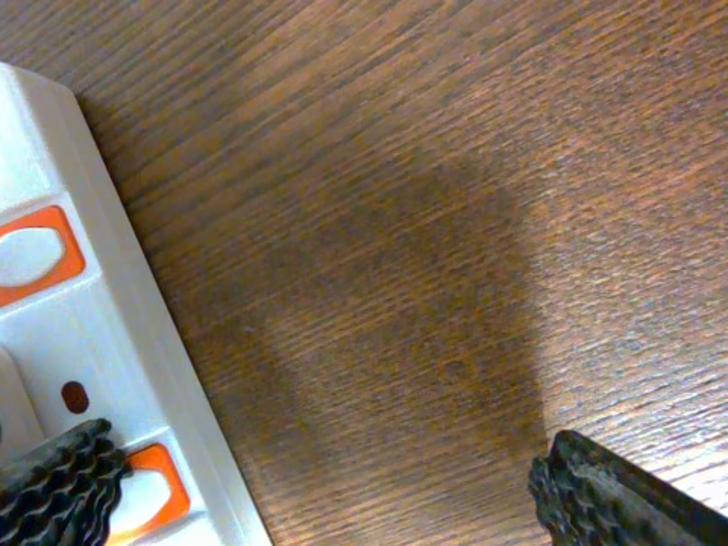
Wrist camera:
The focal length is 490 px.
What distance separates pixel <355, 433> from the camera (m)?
0.112 metres
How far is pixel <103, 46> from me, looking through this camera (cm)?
11.8 centimetres
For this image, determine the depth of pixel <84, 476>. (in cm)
8.0 centimetres
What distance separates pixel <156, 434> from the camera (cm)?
9.8 centimetres
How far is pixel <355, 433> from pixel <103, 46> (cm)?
11.2 centimetres
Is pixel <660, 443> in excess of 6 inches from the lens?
no
